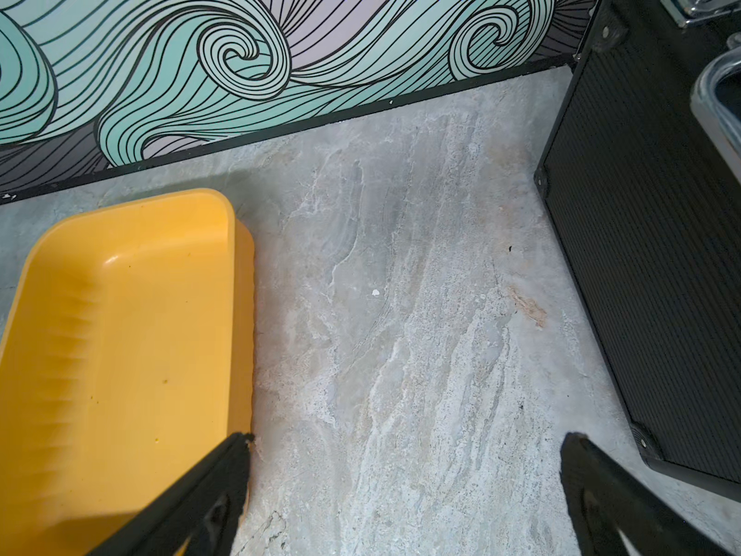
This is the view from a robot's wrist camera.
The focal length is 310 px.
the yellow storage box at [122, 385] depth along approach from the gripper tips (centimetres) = 20.5
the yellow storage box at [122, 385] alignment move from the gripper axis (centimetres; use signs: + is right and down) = (-32.5, 18.0)
